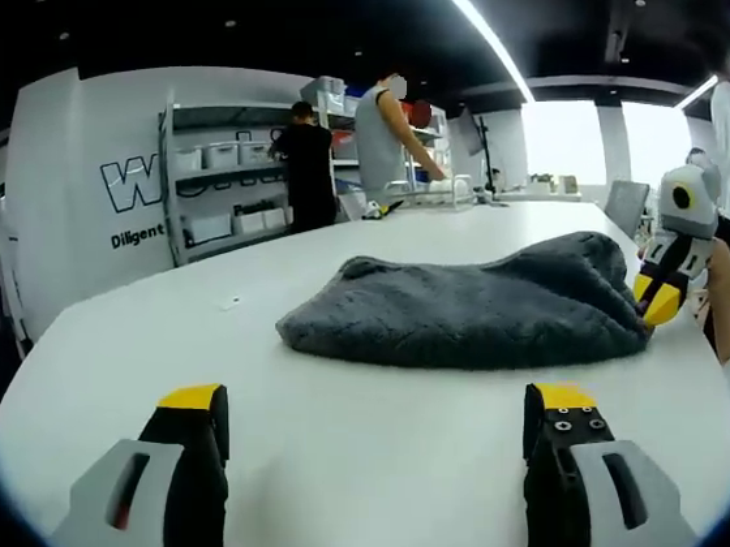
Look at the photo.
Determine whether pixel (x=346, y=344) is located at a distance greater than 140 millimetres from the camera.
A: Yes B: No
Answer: A: Yes
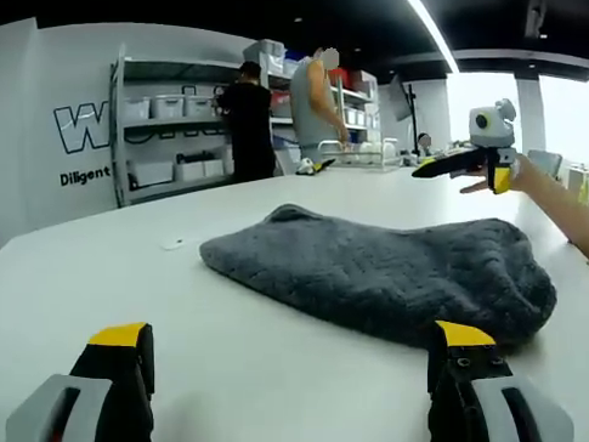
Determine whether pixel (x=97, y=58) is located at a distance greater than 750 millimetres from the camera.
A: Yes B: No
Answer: A: Yes
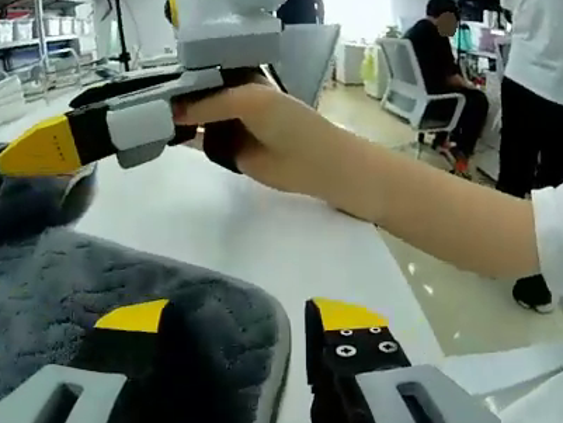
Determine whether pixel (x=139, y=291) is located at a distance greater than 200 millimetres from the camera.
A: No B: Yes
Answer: A: No
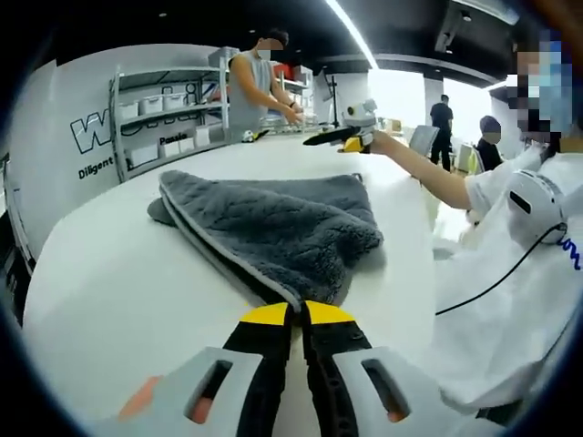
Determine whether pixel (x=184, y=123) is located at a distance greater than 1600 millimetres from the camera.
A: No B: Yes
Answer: B: Yes
